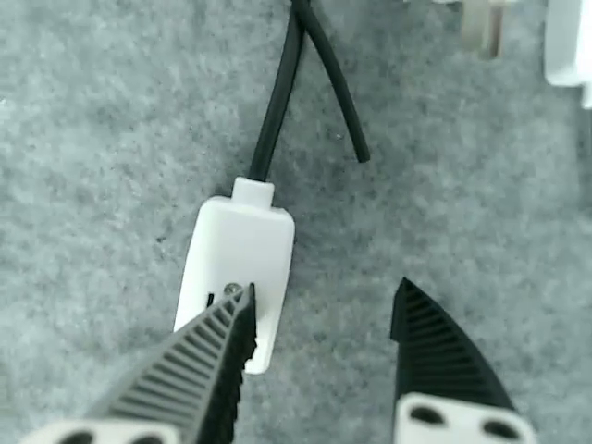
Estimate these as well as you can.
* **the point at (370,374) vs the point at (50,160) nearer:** the point at (50,160)
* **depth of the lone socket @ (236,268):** 0.113 meters
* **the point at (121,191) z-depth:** 0.114 meters
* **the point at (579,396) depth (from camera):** 0.137 meters
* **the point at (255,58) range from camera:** 0.106 meters
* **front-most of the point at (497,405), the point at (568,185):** the point at (497,405)
